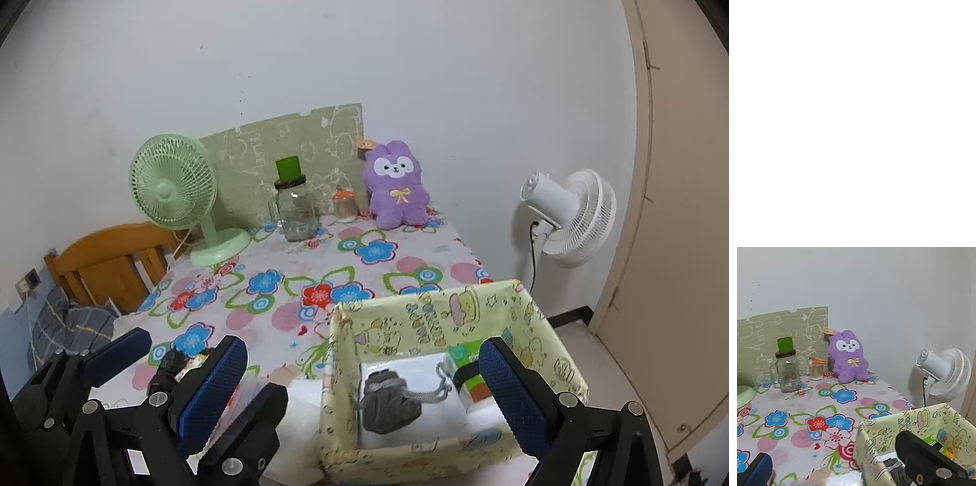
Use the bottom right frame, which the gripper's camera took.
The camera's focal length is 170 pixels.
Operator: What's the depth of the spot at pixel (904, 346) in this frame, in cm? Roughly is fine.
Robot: 88 centimetres
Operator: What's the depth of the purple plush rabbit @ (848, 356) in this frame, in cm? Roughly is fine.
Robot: 64 centimetres
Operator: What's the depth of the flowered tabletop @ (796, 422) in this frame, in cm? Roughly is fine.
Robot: 40 centimetres
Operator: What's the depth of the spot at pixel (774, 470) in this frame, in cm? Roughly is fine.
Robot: 26 centimetres
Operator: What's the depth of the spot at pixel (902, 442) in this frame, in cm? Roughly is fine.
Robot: 9 centimetres
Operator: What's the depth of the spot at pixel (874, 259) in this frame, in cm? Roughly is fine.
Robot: 68 centimetres
